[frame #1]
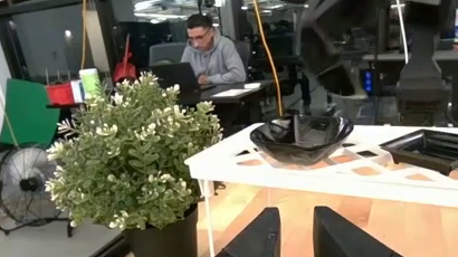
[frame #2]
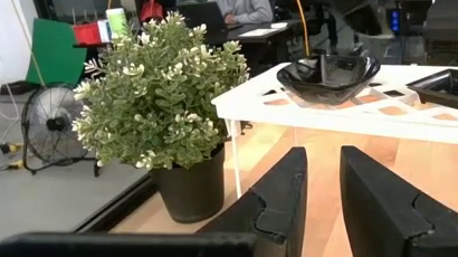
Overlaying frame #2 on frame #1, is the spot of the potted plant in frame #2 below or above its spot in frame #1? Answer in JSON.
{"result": "above"}
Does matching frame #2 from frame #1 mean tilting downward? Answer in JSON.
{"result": "yes"}
